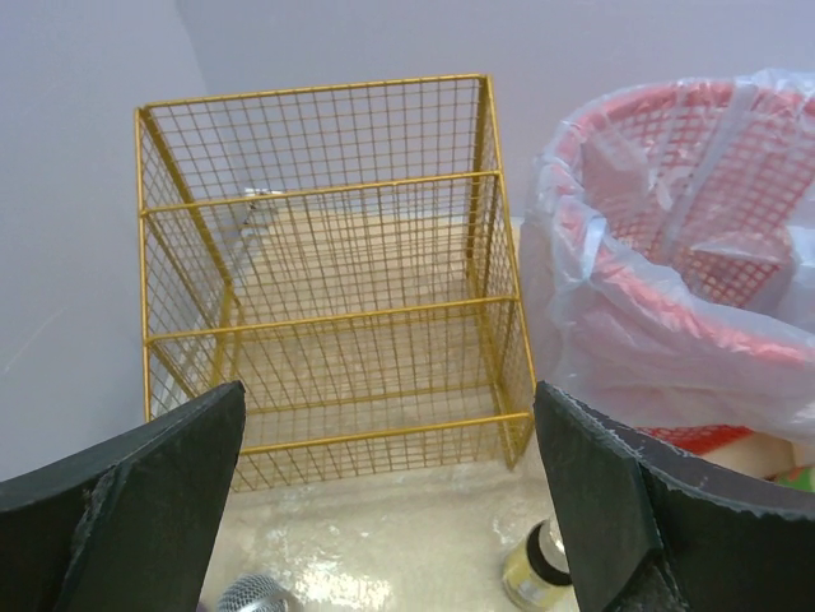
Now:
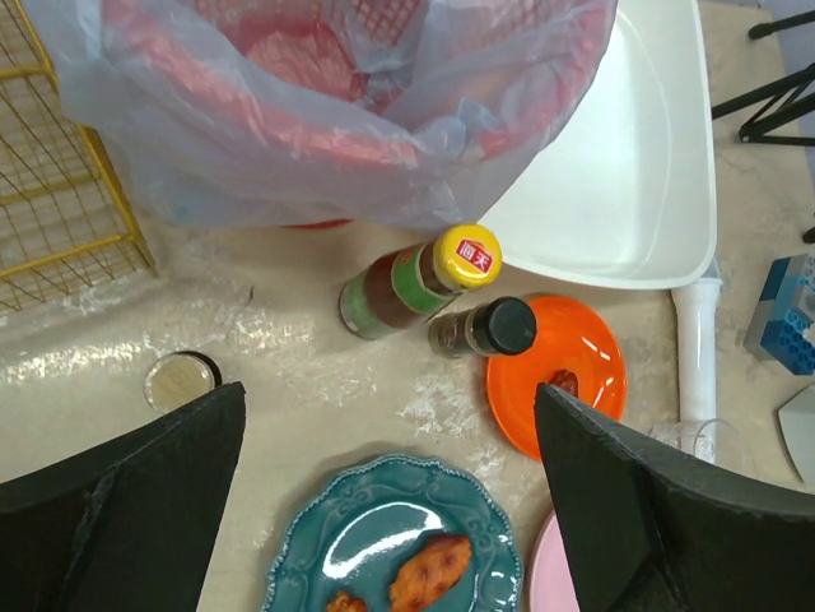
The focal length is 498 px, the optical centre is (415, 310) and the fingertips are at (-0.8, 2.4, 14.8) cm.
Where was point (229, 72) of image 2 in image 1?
[671, 288]
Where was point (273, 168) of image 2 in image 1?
[697, 356]
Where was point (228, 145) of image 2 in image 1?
[662, 337]
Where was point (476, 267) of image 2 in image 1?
out of view
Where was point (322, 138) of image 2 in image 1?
[745, 335]
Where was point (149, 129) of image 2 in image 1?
[595, 327]
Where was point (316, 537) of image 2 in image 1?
out of view
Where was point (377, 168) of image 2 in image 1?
[793, 365]
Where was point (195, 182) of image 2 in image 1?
[604, 375]
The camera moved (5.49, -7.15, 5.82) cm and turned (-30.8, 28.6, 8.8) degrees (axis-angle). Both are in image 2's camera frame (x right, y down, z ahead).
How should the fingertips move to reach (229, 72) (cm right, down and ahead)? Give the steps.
Match in image 1: (671, 288)
Lens distortion: small
Without the rotation = (671, 288) rotated by (30.8, -28.6, -8.8) degrees = (390, -25)
Shift in x = 390 − 229 = 161 px
Pixels from centre = 390 − 415 = -25 px
Depth = (focal length × move right − pixels from centre × move ahead) ÷ shift = (498 × 5.49 − (-25) × 5.82) ÷ 161 = (2734.02 − (-145.5)) ÷ 161 = 2879.52 ÷ 161 = 17.9 cm
Right of the camera = (x − centre x) × depth ÷ focal length = (229 − 415) × 17.9 ÷ 498 = -6.7 cm
Down from the camera = (y − centre y) × depth ÷ focal length = (72 − 310) × 17.9 ÷ 498 = -8.6 cm
Offset = (right, down, depth) − fingertips = (-6.7, -8.6, 17.9) − (-0.8, 2.4, 14.8) = (-5.9, -11.0, 3.1) cm
Is that point where the fingertips would close? no
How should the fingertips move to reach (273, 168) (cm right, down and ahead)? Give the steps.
Match in image 1: (697, 356)
Lens distortion: small
Without the rotation = (697, 356) rotated by (30.8, -28.6, -8.8) degrees = (415, 55)
Shift in x = 415 − 273 = 142 px
Pixels from centre = 415 − 415 = 0 px
Depth = (focal length × move right − pixels from centre × move ahead) ÷ shift = (498 × 5.49 − 0 × 5.82) ÷ 142 = (2734.02 − 0) ÷ 142 = 2734.02 ÷ 142 = 19.3 cm
Right of the camera = (x − centre x) × depth ÷ focal length = (273 − 415) × 19.3 ÷ 498 = -5.5 cm
Down from the camera = (y − centre y) × depth ÷ focal length = (168 − 310) × 19.3 ÷ 498 = -5.5 cm
Offset = (right, down, depth) − fingertips = (-5.5, -5.5, 19.3) − (-0.8, 2.4, 14.8) = (-4.7, -7.9, 4.5) cm
Is that point where the fingertips would close? no
